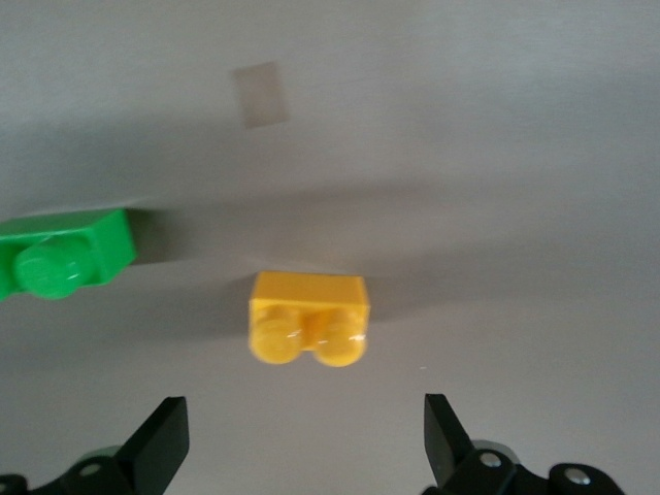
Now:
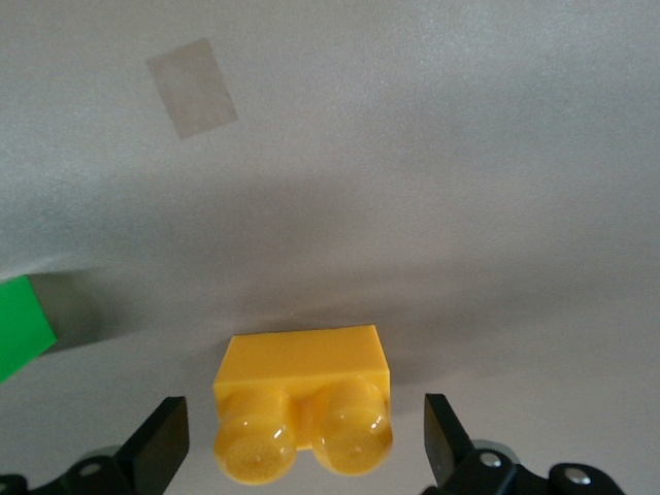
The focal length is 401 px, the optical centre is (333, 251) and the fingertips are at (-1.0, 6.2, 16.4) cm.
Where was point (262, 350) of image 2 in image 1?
[281, 282]
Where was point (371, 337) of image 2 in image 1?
[358, 284]
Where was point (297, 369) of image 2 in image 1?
[306, 297]
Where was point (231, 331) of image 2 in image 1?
[261, 267]
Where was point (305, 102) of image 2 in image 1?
[338, 111]
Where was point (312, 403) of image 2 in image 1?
[314, 320]
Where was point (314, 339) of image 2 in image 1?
[318, 280]
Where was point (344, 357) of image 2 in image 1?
[339, 294]
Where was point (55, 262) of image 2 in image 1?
[145, 201]
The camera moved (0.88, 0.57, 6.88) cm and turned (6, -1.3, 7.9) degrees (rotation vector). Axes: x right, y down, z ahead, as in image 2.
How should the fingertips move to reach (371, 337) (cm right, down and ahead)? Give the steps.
In image 1: (358, 284)
Lens distortion: small
Without the rotation = (358, 284) rotated by (-6, 1.3, -7.9) degrees = (375, 322)
Disparity in y = 322 - 337 = -15 px
Pixels from centre = 322 - 251 = 71 px
Depth = (focal length * move down - pixels from centre * move ahead) / disparity = (401 * 0.57 - 71 * 6.88) / (-15) = (228.57 - 488.48) / (-15) = -259.91 / (-15) = 17.3 cm
Right of the camera = (x - centre x) * depth / focal length = (371 - 333) * 17.3 / 401 = 1.6 cm
Down from the camera = (y - centre y) * depth / focal length = (337 - 251) * 17.3 / 401 = 3.7 cm
From the fingertips = (right, down, depth) - fingertips = (1.6, 3.7, 17.3) - (-1.0, 6.2, 16.4) = (2.6, -2.5, 0.9) cm
Between the fingers? no
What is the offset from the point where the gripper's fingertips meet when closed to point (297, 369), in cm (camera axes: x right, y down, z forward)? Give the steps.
In image 1: (306, 297)
Lens distortion: small
Without the rotation = (306, 297) rotated by (-6, 1.3, -7.9) degrees = (324, 343)
Disparity in x = 324 - 297 = 27 px
Pixels from centre = 324 - 333 = -9 px
Depth = (focal length * move right - pixels from centre * move ahead) / disparity = (401 * 0.88 - (-9) * 6.88) / 27 = (352.88 - (-61.92)) / 27 = 414.8 / 27 = 15.4 cm
Right of the camera = (x - centre x) * depth / focal length = (297 - 333) * 15.4 / 401 = -1.4 cm
Down from the camera = (y - centre y) * depth / focal length = (369 - 251) * 15.4 / 401 = 4.5 cm
From the fingertips = (right, down, depth) - fingertips = (-1.4, 4.5, 15.4) - (-1.0, 6.2, 16.4) = (-0.4, -1.7, -1.0) cm
Between the fingers? maybe
